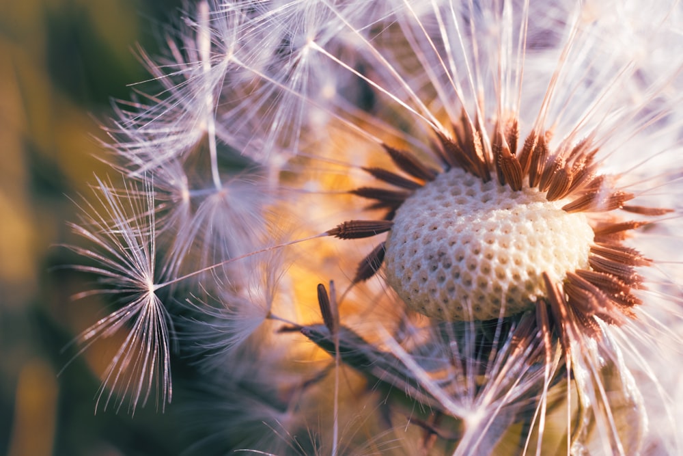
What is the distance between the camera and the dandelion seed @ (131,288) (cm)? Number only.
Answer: 5.2
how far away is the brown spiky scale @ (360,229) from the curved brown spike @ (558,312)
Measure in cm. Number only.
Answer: 1.1
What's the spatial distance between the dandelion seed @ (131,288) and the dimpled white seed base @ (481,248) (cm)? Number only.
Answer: 1.9
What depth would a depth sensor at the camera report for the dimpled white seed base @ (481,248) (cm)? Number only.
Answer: 4.6
